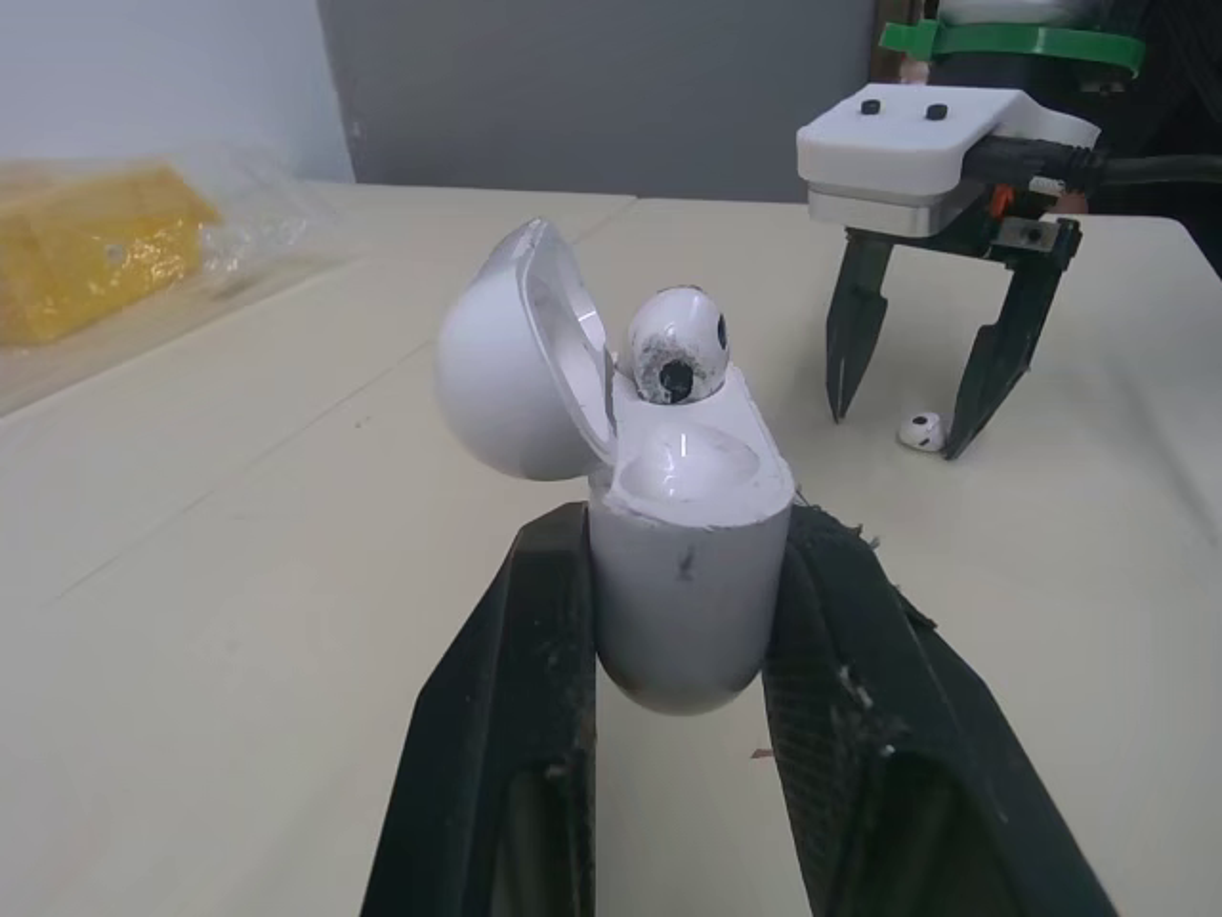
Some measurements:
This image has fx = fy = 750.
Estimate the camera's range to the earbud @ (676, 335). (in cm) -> 7.9 cm from the camera.
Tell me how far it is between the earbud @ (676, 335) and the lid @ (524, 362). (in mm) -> 18 mm or so.
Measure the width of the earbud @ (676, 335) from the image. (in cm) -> Something like 1.1 cm.
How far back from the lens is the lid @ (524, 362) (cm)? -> It's 6.9 cm away.
